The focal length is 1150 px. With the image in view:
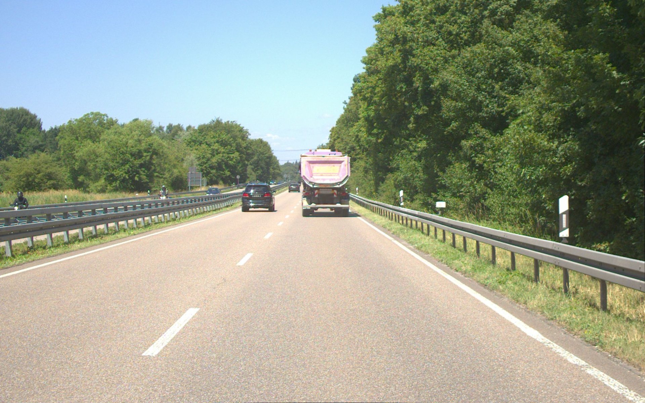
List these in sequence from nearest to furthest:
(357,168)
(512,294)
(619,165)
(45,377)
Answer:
(45,377) → (512,294) → (619,165) → (357,168)

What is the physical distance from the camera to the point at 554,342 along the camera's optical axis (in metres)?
11.4

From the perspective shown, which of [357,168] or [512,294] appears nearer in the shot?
[512,294]

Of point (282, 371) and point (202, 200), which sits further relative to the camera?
point (202, 200)

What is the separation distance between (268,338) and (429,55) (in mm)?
35322

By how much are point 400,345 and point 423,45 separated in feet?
123

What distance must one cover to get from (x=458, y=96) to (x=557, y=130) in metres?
23.4

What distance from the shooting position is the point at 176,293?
52.3 feet

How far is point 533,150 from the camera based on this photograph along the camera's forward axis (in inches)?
847

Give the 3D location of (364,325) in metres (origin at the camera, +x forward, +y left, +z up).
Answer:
(12.64, -0.48, -1.40)

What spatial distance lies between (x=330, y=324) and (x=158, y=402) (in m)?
4.78

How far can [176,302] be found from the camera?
1484 cm

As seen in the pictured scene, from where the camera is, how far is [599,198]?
832 inches

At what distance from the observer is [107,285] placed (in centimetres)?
1727

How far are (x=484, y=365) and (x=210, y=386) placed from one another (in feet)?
8.23

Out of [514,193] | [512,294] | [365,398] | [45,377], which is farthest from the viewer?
[514,193]

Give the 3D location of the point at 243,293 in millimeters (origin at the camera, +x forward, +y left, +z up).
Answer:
(16151, 1086, -1333)

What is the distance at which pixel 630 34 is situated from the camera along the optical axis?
16.0 meters

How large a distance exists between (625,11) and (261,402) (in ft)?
36.6

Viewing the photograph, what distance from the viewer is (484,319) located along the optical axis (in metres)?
13.3

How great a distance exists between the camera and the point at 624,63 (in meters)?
19.3

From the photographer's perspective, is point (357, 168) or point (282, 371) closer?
point (282, 371)

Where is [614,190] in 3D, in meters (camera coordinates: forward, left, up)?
(19.63, -5.02, 0.12)
